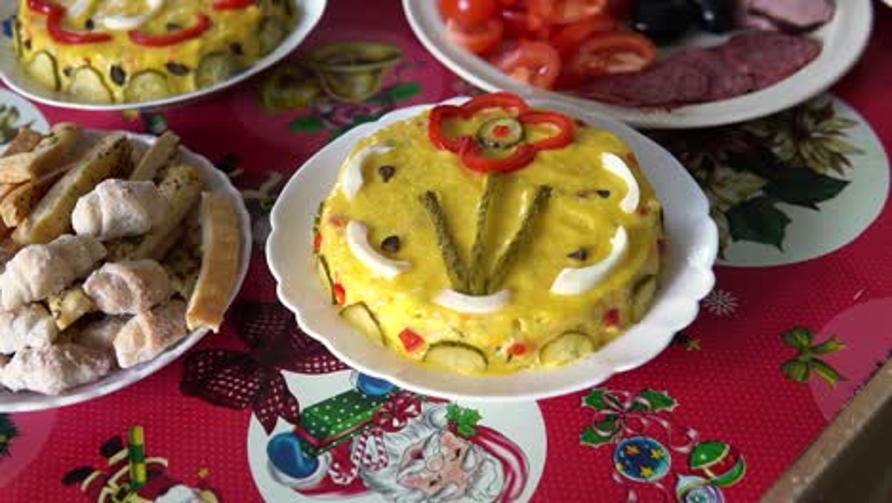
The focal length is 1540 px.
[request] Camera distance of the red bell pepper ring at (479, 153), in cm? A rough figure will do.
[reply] About 85 cm.
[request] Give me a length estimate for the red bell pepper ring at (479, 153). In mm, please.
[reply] About 80 mm.
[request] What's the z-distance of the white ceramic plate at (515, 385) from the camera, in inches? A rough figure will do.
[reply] About 31 in.
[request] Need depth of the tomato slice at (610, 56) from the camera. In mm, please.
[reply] About 1018 mm.
